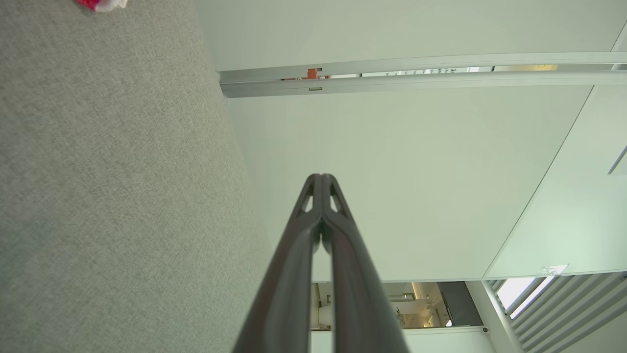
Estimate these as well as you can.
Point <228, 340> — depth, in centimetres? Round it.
31 centimetres
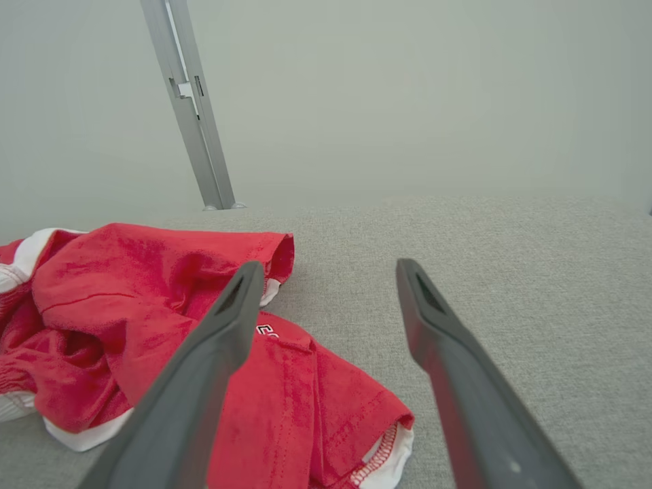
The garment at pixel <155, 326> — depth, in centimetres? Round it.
20 centimetres
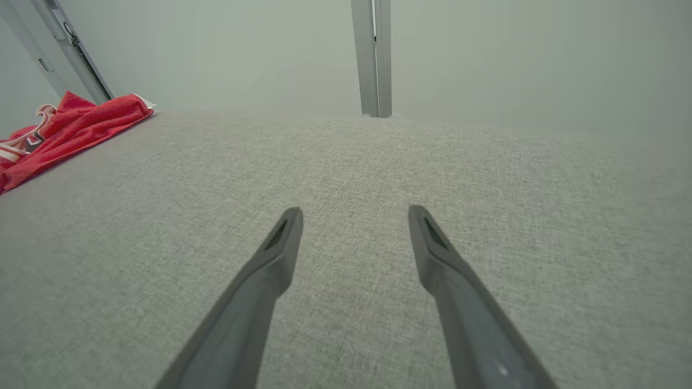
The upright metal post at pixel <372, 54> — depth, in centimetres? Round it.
54 centimetres
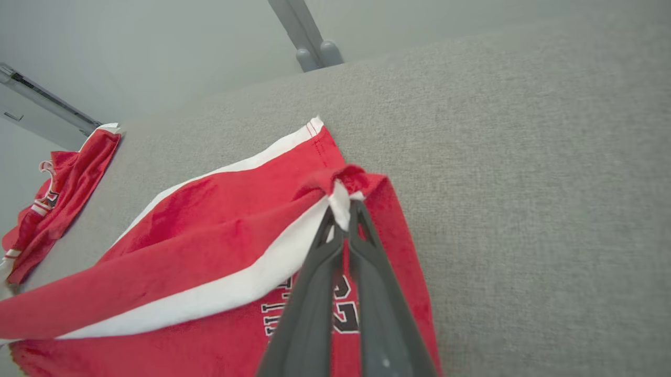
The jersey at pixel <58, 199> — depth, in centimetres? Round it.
40 centimetres
